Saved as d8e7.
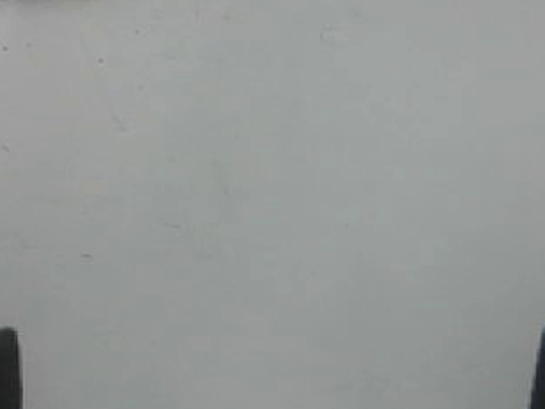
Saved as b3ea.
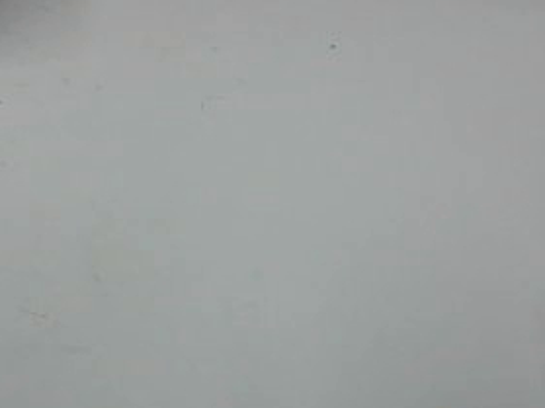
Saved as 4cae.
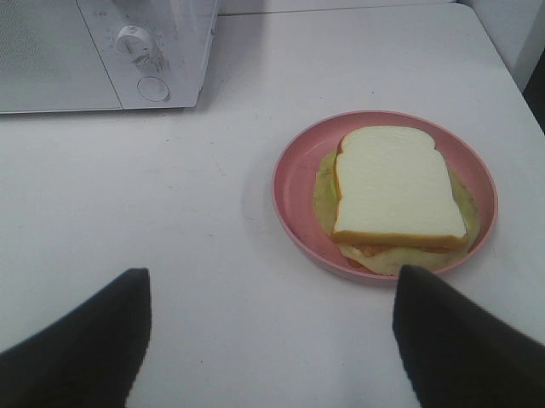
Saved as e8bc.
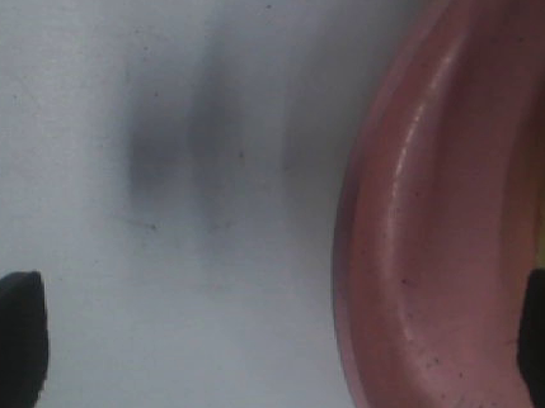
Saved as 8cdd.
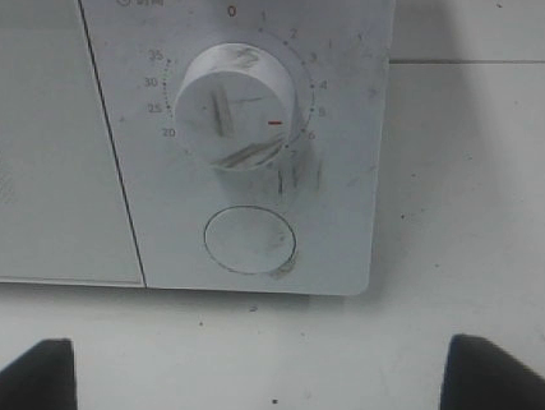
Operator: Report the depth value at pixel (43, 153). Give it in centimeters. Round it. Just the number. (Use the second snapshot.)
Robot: 49
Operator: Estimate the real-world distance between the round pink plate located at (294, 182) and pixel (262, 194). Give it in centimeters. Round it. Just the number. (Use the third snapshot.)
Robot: 4
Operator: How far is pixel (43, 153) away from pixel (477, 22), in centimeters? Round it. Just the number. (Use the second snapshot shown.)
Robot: 27
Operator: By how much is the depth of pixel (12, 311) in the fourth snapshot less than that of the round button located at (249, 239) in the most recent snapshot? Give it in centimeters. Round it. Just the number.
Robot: 14
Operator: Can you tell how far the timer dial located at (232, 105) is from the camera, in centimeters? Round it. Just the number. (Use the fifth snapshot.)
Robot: 19
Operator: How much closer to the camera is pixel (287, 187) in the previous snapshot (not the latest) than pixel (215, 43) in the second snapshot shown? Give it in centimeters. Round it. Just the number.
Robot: 40
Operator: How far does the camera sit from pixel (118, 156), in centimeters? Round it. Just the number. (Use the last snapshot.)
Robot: 23
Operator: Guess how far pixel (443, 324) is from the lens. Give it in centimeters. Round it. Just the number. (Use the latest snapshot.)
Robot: 27
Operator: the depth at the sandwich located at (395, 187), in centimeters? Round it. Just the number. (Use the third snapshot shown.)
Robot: 38
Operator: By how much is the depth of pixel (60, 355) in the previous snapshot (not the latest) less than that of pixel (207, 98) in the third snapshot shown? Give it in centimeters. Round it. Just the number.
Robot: 38
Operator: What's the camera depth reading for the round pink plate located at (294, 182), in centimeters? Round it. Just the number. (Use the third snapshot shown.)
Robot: 45
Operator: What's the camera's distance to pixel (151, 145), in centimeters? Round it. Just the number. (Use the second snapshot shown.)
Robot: 50
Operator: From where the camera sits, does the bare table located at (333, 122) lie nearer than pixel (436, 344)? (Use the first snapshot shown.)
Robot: Nope.
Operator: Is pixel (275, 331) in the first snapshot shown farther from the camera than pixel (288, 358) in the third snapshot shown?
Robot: Yep.
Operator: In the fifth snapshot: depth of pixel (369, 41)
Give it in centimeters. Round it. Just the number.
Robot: 19
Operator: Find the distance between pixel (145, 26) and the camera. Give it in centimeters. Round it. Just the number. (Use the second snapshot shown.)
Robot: 56
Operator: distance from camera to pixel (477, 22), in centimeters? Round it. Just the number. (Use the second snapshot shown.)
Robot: 60
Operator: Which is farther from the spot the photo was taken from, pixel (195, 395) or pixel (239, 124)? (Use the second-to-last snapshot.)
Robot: pixel (195, 395)
